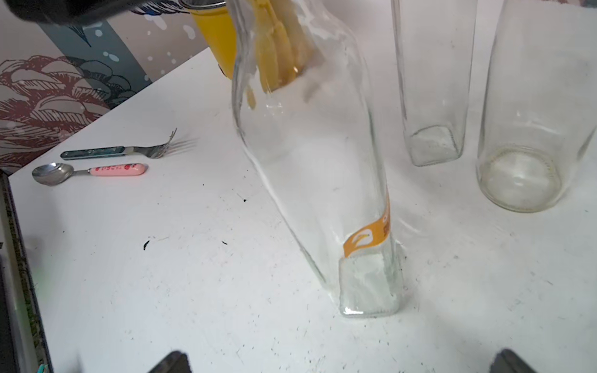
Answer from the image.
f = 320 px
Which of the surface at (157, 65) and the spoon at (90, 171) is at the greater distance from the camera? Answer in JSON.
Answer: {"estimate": "surface at (157, 65)"}
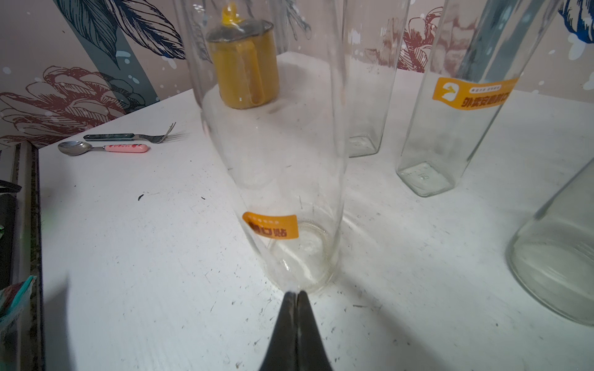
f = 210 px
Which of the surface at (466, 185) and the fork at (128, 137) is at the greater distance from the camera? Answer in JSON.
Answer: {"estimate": "fork at (128, 137)"}
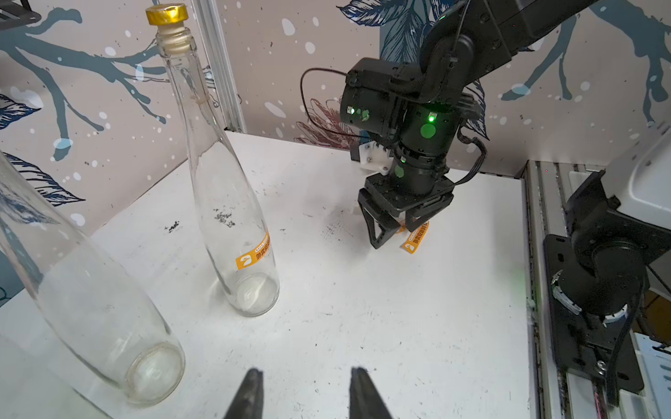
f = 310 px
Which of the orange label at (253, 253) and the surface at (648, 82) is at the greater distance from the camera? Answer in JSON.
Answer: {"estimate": "surface at (648, 82)"}
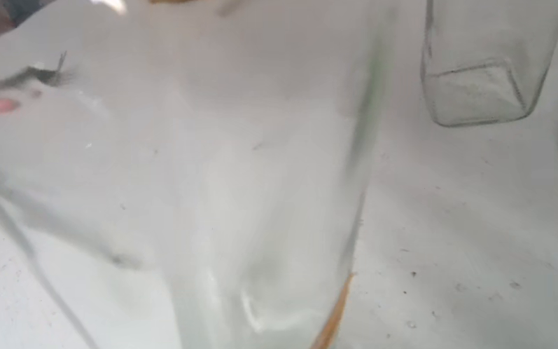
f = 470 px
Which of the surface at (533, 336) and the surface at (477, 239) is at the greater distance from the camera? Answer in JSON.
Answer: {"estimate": "surface at (477, 239)"}
